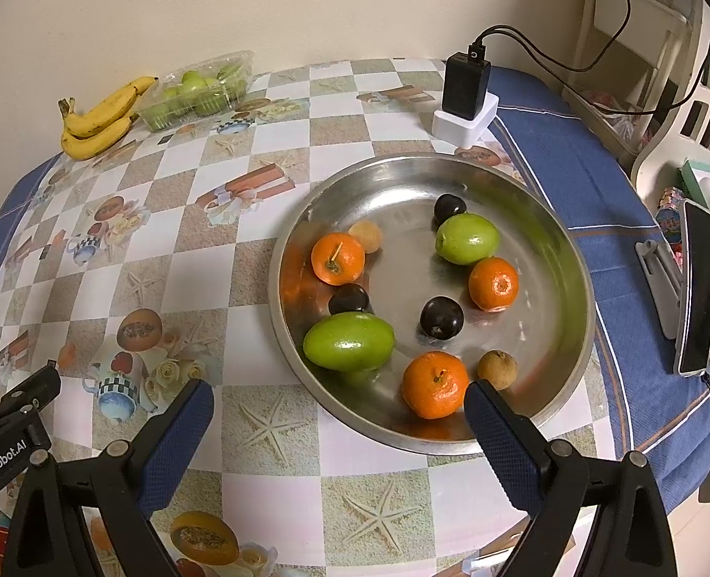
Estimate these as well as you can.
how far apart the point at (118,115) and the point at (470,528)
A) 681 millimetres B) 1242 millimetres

A) 681 millimetres

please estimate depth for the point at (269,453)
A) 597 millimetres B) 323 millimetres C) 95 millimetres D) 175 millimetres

D) 175 millimetres

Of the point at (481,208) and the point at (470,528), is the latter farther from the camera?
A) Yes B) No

B) No

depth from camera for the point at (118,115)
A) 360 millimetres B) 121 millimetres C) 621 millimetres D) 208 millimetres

A) 360 millimetres

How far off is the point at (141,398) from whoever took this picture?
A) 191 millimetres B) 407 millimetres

A) 191 millimetres

